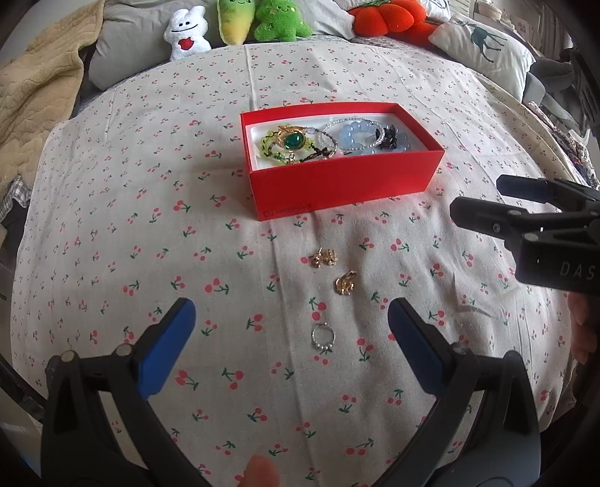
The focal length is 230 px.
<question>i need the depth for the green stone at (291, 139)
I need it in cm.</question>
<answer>The green stone at (291, 139) is at a depth of 18.4 cm.</answer>
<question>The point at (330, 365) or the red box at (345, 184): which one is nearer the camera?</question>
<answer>Between the point at (330, 365) and the red box at (345, 184), the one more in the foreground is the point at (330, 365).</answer>
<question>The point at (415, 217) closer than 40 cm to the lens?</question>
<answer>Yes.</answer>
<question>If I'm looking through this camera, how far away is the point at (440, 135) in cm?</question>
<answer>The camera is separated from the point at (440, 135) by 26.2 cm.</answer>
